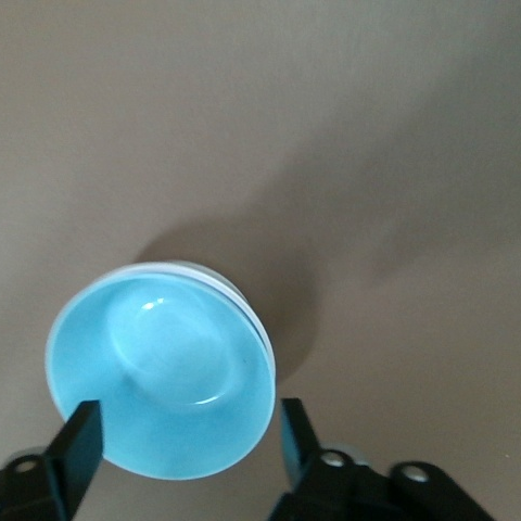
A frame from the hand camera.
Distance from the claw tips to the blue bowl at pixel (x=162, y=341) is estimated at 0.081 m.
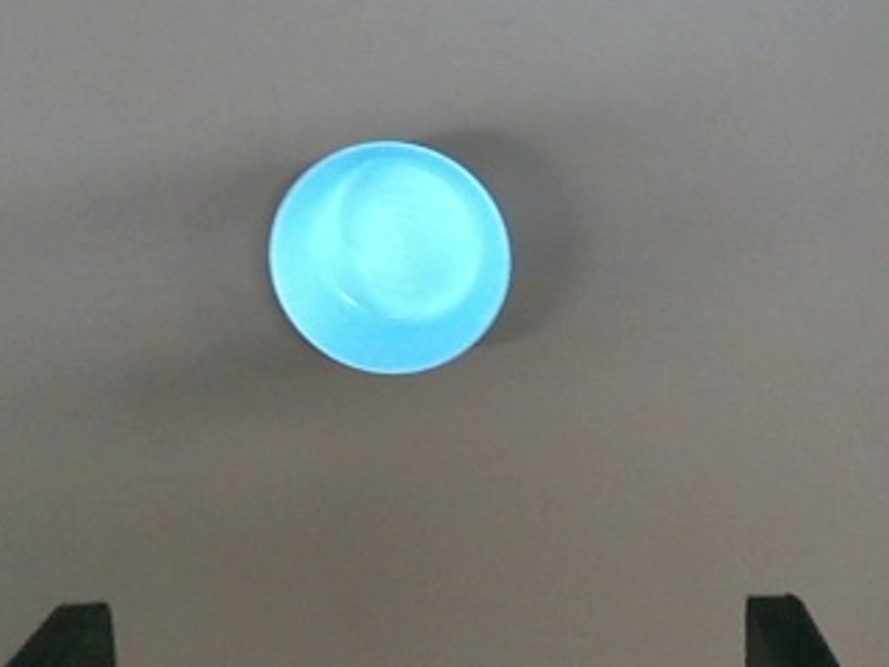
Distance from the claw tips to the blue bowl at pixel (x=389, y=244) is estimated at 0.418 m.
